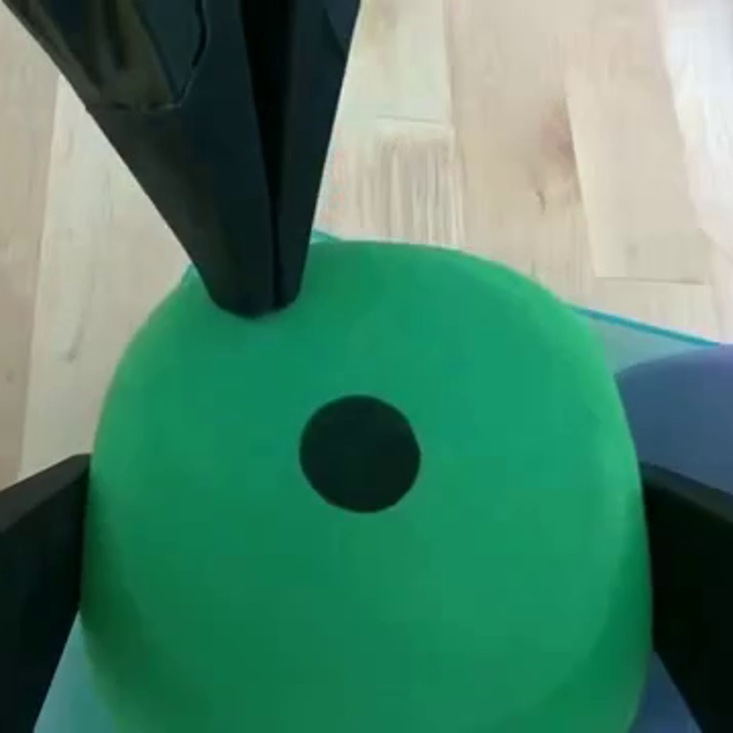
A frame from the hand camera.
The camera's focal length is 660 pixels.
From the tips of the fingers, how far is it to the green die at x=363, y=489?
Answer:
Around 29 millimetres to the green die at x=363, y=489.
